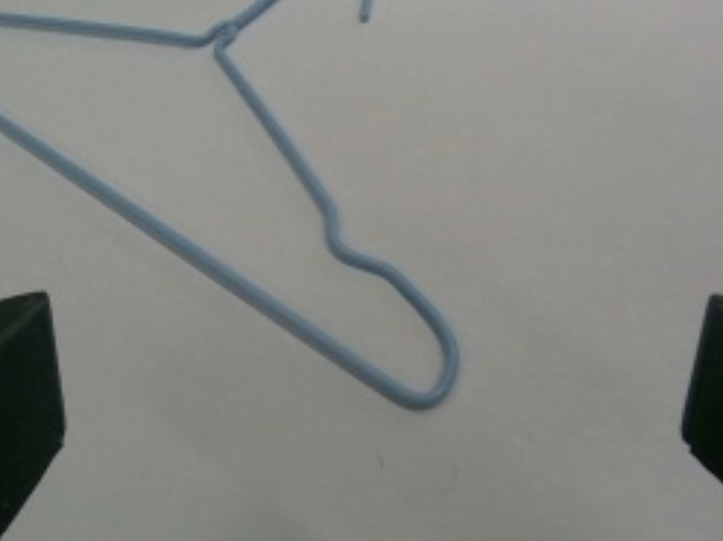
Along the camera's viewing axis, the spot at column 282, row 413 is 209 mm out.
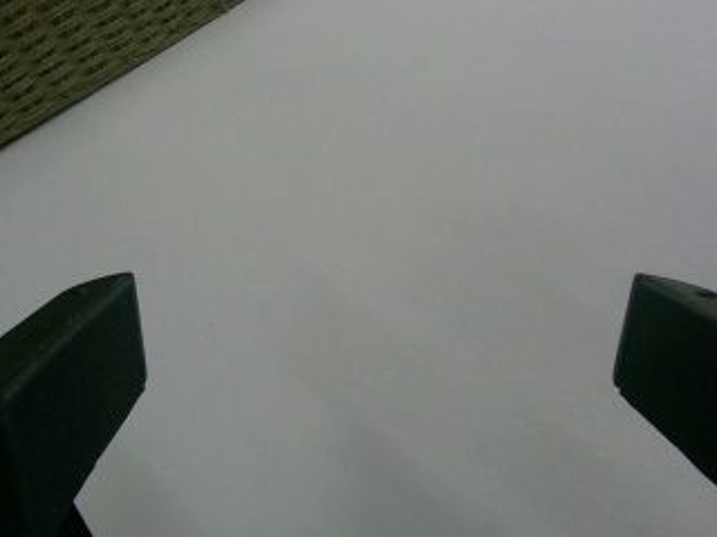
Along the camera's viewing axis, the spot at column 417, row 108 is 301 mm out.
